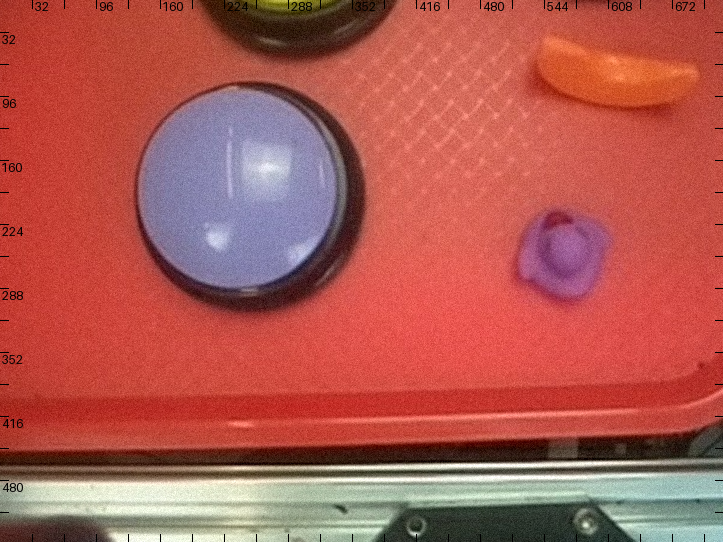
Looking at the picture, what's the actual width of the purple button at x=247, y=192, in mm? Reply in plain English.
In reality, the purple button at x=247, y=192 is 81 mm wide.
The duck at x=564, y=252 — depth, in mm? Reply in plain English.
From where the picture was taken, the duck at x=564, y=252 is about 286 mm away.
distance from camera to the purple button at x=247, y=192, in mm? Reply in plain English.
Seen from the camera, the purple button at x=247, y=192 lies at a depth of 283 mm.
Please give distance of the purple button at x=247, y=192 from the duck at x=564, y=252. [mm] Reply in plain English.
The purple button at x=247, y=192 and the duck at x=564, y=252 are 116 mm apart.
